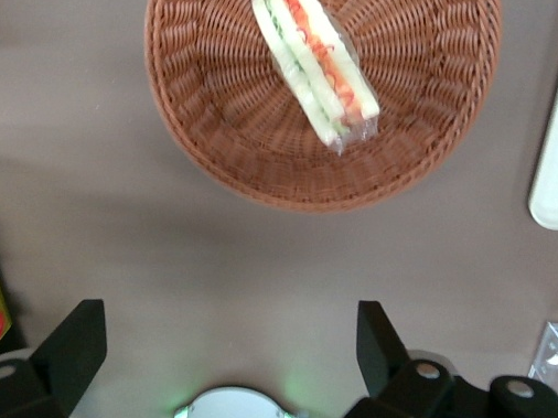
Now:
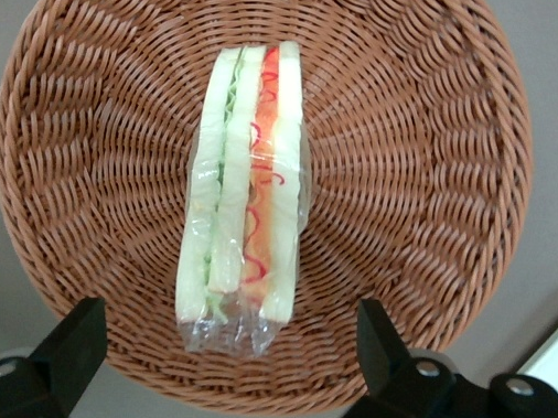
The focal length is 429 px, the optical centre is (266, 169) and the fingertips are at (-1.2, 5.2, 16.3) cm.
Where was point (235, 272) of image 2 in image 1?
[339, 105]
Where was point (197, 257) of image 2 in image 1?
[316, 111]
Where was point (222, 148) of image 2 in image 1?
[290, 53]
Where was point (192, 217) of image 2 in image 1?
[300, 95]
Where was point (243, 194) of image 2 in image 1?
[317, 68]
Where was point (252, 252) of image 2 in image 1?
[340, 91]
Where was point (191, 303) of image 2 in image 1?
[327, 133]
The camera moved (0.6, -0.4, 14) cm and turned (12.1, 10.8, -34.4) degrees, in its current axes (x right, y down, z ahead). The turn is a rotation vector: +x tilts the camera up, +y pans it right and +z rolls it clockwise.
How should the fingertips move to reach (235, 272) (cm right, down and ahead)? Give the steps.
Same point in image 1: (339, 105)
Lens distortion: small
Without the rotation = (339, 105) rotated by (-12.1, -10.8, 34.4) degrees = (258, 219)
Parallax in y = 219 - 272 = -53 px
Pixels from centre = 219 - 169 = 50 px
Depth = (focal length · move down - pixels from centre · move ahead) / parallax = (429 · (-0.4) - 50 · 14) / (-53) = (-171.6 - 700) / (-53) = -871.6 / (-53) = 16.4 cm
Right of the camera = (x - centre x) · depth / focal length = (235 - 266) · 16.4 / 429 = -1.2 cm
Down from the camera = (y - centre y) · depth / focal length = (272 - 169) · 16.4 / 429 = 3.9 cm
From the fingertips = (right, down, depth) - fingertips = (-1.2, 3.9, 16.4) - (-1.2, 5.2, 16.3) = (0.0, -1.3, 0.1) cm
Would the fingertips close on that exact spot? maybe
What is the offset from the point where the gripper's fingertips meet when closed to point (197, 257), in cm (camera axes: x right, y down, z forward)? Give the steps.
Same point in image 1: (316, 111)
Lens distortion: small
Without the rotation = (316, 111) rotated by (-12.1, -10.8, 34.4) degrees = (237, 211)
Parallax in y = 211 - 257 = -46 px
Pixels from centre = 211 - 169 = 42 px
Depth = (focal length · move down - pixels from centre · move ahead) / parallax = (429 · (-0.4) - 42 · 14) / (-46) = (-171.6 - 588) / (-46) = -759.6 / (-46) = 16.5 cm
Right of the camera = (x - centre x) · depth / focal length = (197 - 266) · 16.5 / 429 = -2.7 cm
Down from the camera = (y - centre y) · depth / focal length = (257 - 169) · 16.5 / 429 = 3.4 cm
From the fingertips = (right, down, depth) - fingertips = (-2.7, 3.4, 16.5) - (-1.2, 5.2, 16.3) = (-1.5, -1.8, 0.2) cm
Would the fingertips close on that exact spot? maybe
